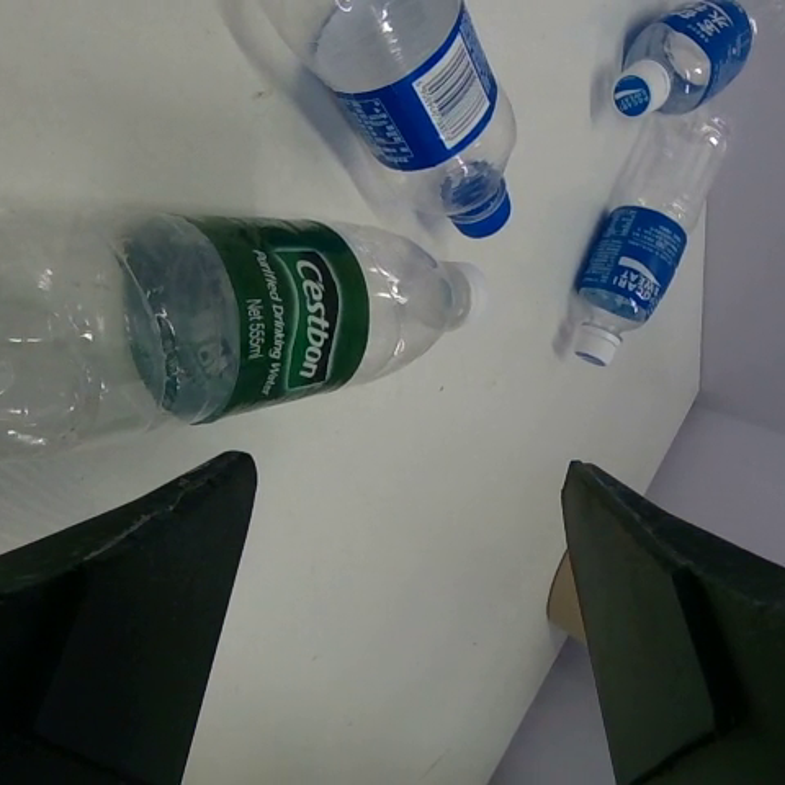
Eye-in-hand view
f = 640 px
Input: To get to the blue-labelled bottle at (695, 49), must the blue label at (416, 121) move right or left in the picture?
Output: Right
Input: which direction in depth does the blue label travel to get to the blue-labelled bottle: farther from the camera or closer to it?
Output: Farther
